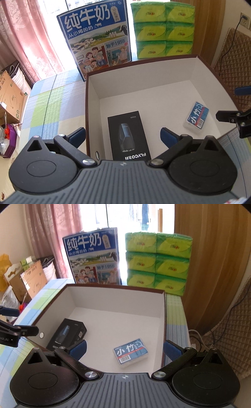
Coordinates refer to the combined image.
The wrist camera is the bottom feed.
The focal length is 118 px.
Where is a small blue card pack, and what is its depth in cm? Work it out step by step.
Pixel: (131, 353)
Endpoints: (116, 358), (145, 346)
Size in pixels = √((145 - 116)² + (358 - 346)²) = 31 px
Real size ≈ 7.9 cm
Depth = focal length · real size / size in pixels = 118 · 7.9 / 31 = 30.1 cm
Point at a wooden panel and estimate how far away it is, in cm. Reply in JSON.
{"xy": [208, 259], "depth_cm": 42.2}
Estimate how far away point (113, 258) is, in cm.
44.9
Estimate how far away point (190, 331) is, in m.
0.734
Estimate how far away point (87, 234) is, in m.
0.363
